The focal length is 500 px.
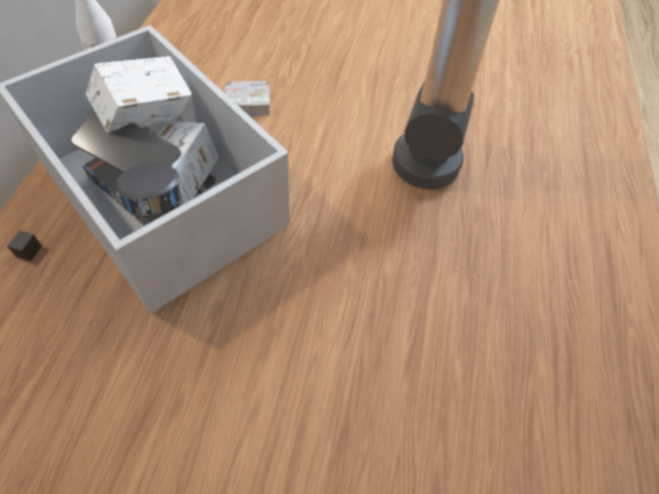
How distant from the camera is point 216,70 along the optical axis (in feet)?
3.45

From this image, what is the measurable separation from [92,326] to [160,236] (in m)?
0.20

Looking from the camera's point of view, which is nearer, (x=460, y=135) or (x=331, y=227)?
(x=460, y=135)

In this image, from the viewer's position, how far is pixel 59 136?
2.822 feet

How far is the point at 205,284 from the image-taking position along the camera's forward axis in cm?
76.6

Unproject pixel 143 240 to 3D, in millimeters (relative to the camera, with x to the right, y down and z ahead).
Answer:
(-229, -9, 614)

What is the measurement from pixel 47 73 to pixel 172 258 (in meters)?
0.38

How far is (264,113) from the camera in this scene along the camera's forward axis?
0.98m

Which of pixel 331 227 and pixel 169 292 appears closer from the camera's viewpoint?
pixel 169 292

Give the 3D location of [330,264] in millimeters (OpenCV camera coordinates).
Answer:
(2, 28, 798)

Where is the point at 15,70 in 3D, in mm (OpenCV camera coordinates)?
(-771, -434, 1215)

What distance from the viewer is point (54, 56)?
1337mm

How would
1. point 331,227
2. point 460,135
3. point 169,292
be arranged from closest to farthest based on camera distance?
point 169,292
point 460,135
point 331,227

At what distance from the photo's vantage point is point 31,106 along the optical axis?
0.79 meters

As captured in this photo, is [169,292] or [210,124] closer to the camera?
[169,292]

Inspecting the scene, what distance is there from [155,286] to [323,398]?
27.9 centimetres

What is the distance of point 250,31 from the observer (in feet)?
3.72

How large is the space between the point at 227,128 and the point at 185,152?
0.08 m

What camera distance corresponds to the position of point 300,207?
0.86 m

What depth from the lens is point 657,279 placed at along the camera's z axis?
0.81 meters

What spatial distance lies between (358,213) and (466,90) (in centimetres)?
25.9

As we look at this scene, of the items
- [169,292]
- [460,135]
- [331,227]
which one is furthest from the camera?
[331,227]

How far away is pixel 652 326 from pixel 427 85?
501mm
